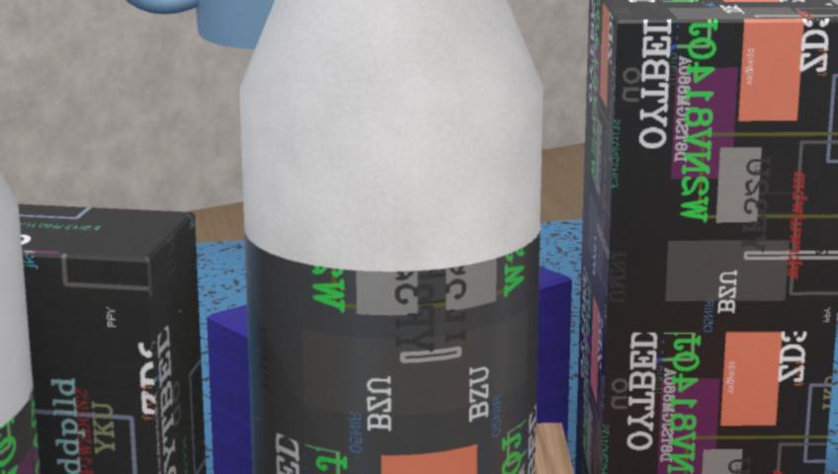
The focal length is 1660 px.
### Say how far the surface at column 41, row 201 is from the surface at column 412, row 340. Answer in mm.
About 3313 mm, straight-line.

### From the viewpoint of this shot, is the surface at column 629, row 418 under 830 mm away?
Yep.

### Report the depth value at the surface at column 628, row 173. Answer in mm.
Around 476 mm.

